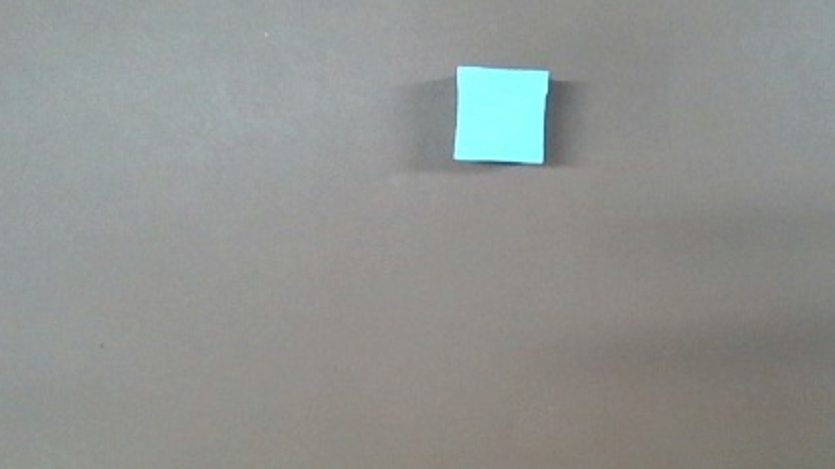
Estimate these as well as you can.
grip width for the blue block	6.1 cm
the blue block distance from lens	55.3 cm
